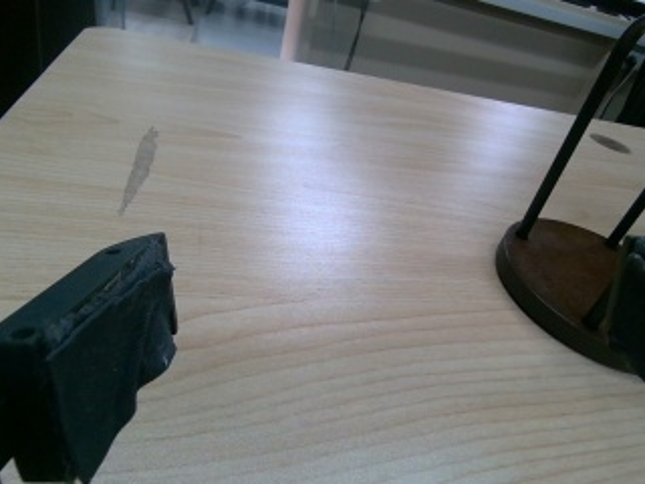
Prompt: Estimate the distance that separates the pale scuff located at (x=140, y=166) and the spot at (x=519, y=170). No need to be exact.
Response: About 283 mm.

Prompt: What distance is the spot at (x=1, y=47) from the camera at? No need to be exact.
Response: About 1058 mm.

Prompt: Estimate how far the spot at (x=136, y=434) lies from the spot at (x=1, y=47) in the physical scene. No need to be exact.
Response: About 1277 mm.

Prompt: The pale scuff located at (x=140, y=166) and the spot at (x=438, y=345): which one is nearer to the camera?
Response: The spot at (x=438, y=345).

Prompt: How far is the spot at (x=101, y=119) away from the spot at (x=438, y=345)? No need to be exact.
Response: About 234 mm.

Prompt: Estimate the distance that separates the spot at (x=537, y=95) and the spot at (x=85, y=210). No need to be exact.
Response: About 1824 mm.

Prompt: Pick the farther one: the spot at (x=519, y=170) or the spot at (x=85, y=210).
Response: The spot at (x=519, y=170).

